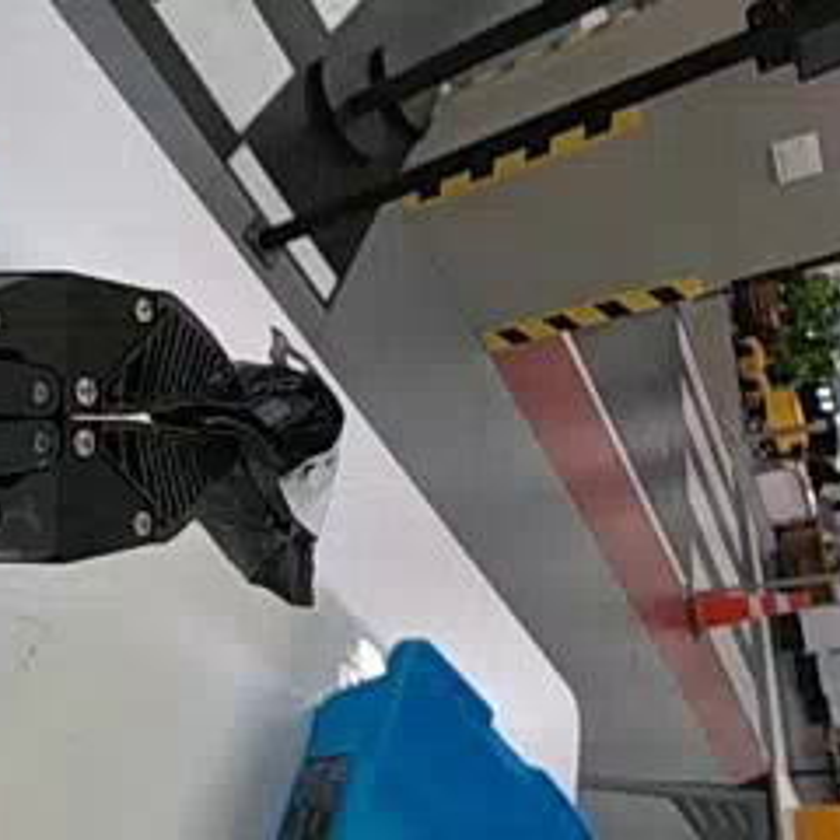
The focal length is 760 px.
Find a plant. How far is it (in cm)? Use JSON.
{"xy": [810, 344], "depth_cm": 942.3}
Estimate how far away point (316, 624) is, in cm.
48.1
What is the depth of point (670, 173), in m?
2.234
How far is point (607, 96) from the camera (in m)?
1.390
